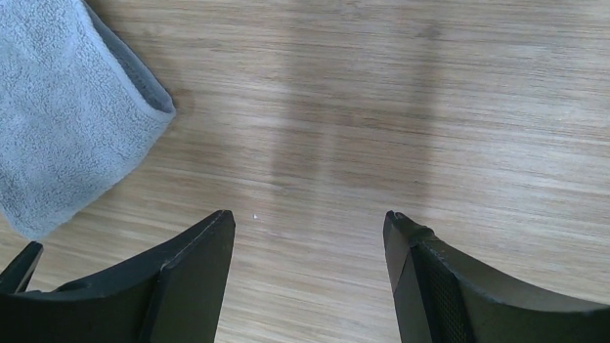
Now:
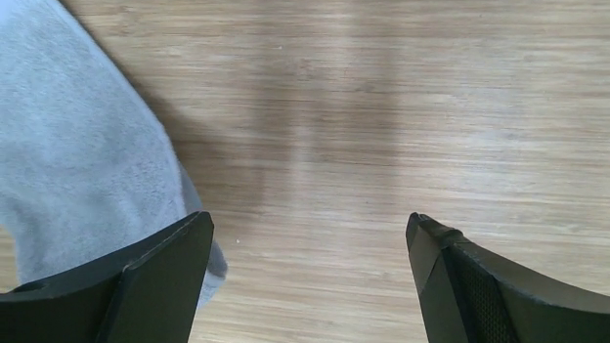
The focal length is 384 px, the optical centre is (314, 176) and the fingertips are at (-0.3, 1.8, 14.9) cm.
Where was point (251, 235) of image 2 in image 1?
[271, 211]
